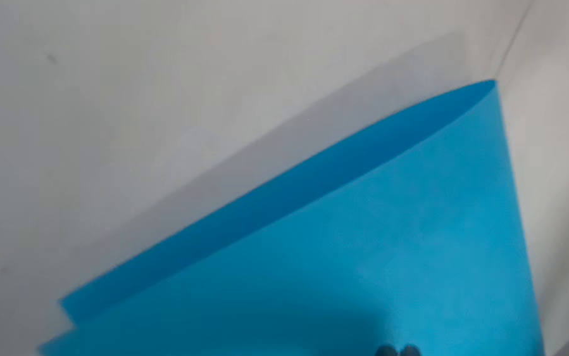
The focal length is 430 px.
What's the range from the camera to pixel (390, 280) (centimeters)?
Roughly 10.8 cm.
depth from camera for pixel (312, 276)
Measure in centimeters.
Close to 10.1 cm.
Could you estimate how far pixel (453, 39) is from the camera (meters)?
Somewhere near 0.098 m.
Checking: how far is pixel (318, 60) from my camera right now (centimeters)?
The depth is 9.0 cm.
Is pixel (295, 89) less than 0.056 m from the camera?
No.
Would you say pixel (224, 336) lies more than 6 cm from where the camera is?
Yes.
